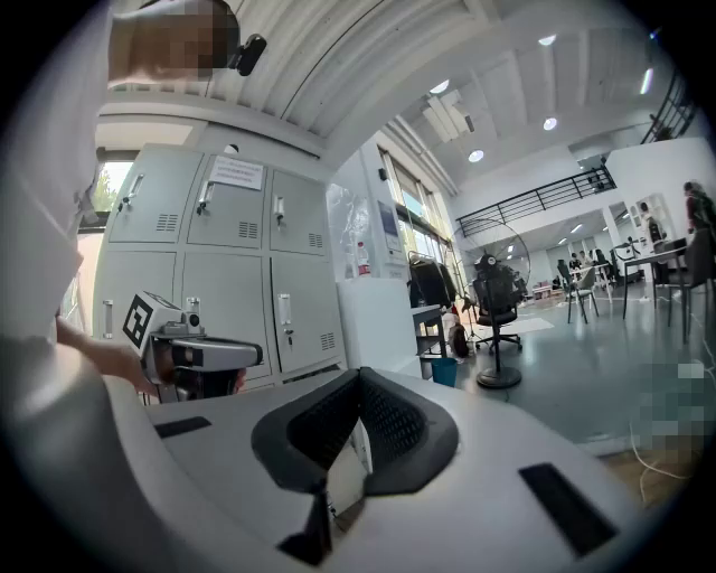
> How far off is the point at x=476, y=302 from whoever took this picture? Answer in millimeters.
~2238 millimeters
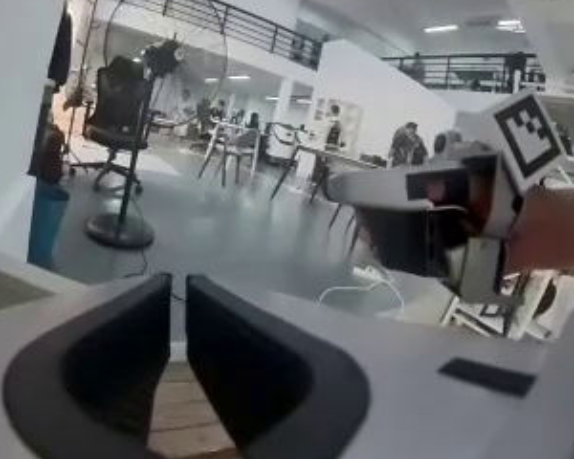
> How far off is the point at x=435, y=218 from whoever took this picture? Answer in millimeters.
~229 millimeters
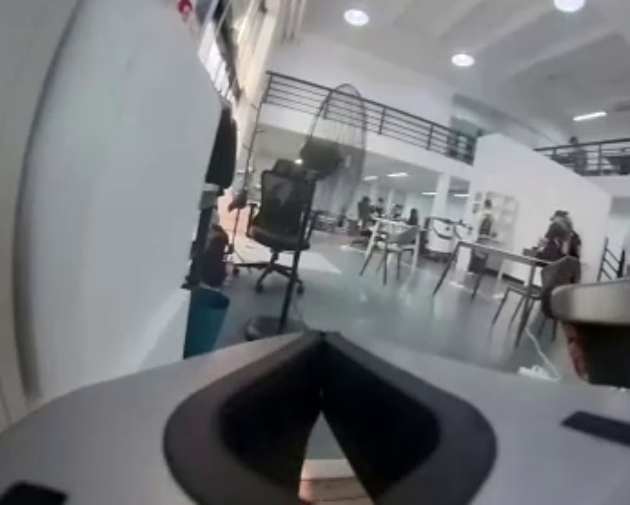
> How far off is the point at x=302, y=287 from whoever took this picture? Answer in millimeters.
~2442 millimeters
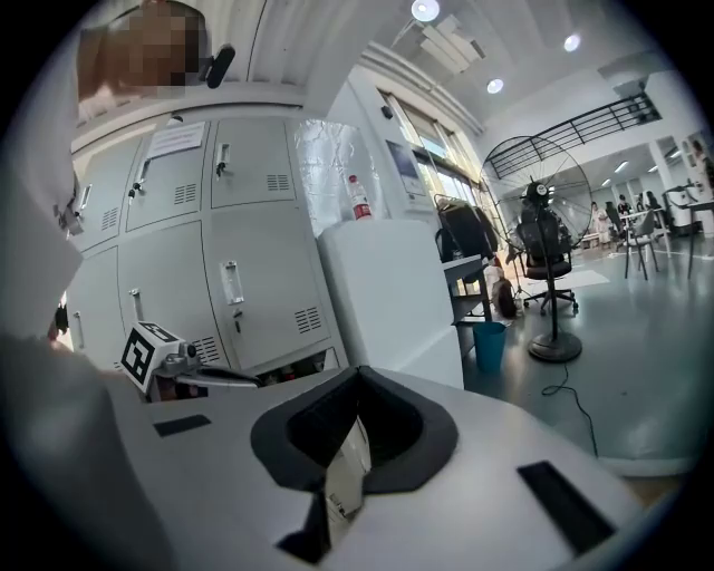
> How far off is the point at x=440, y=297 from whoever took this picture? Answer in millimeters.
~690 millimeters
